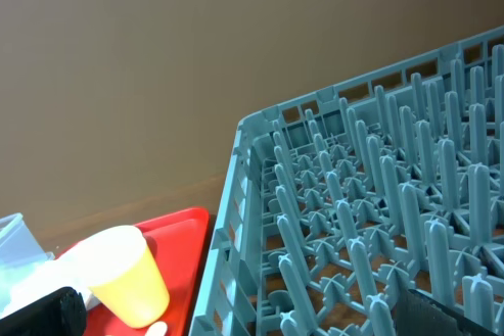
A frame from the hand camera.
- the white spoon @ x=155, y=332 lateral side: Left
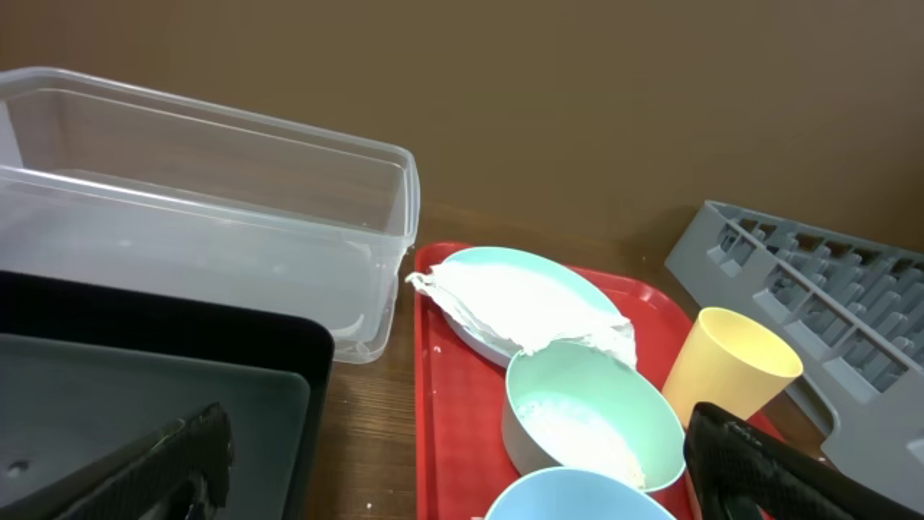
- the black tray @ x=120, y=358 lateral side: Left
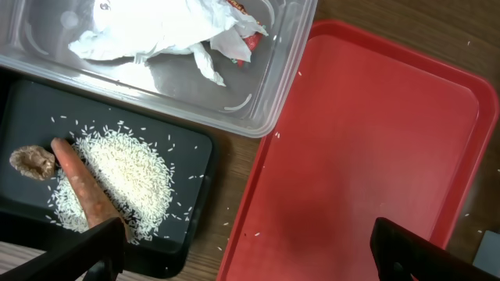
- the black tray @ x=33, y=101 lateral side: Left
